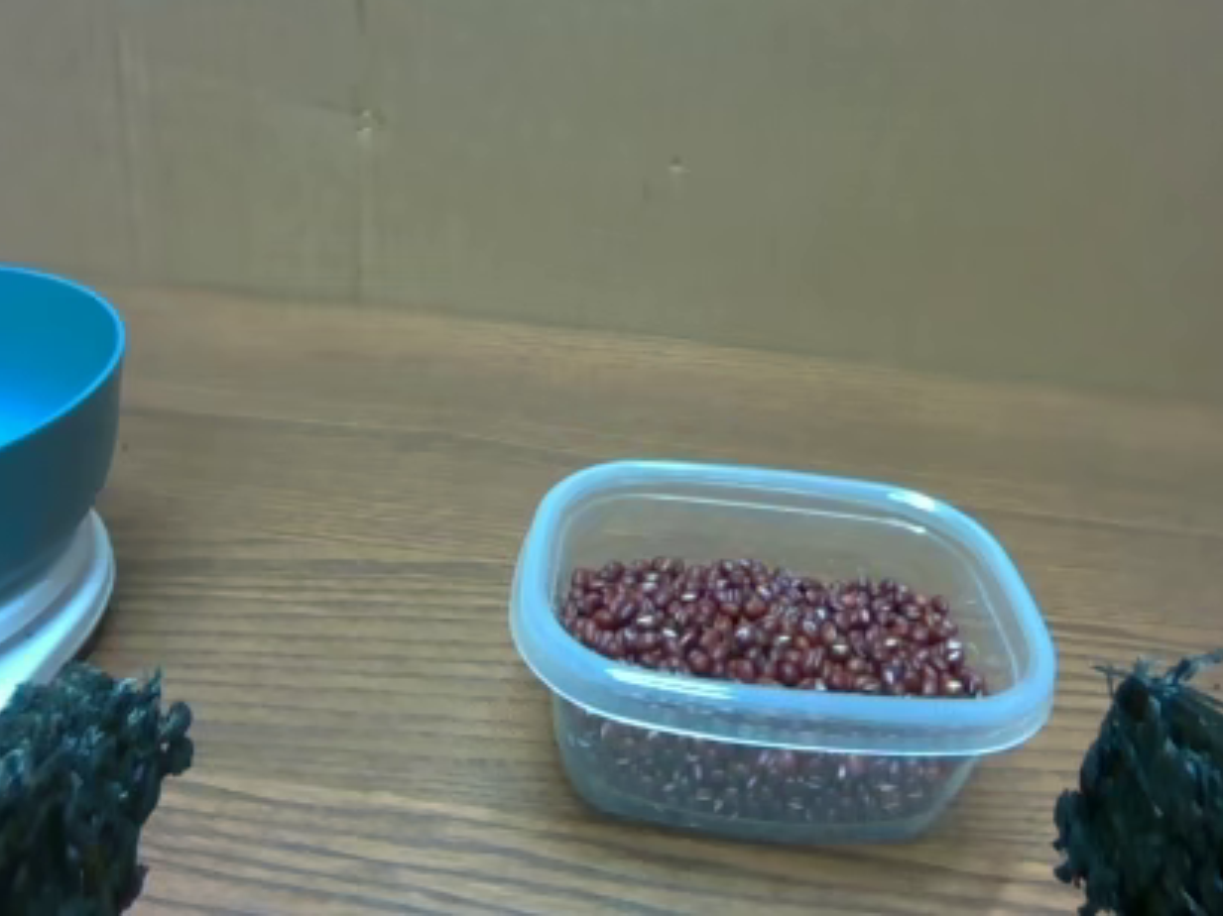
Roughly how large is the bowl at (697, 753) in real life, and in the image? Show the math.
True span ≈ 14.9 cm
Opposite edges: (512, 634), (1054, 679)
Span in the image = √((1054 - 512)² + (679 - 634)²) = 544 px
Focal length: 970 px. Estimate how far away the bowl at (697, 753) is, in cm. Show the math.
Distance from the camera = focal length · true span / span in the image = 970 · 14.9 / 544 = 26.6 cm
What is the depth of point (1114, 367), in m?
0.631
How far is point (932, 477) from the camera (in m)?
0.501
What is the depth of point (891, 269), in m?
0.611
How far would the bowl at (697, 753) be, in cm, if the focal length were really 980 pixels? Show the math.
Distance from the camera = focal length · true span / span in the image = 980 · 14.9 / 544 = 26.8 cm
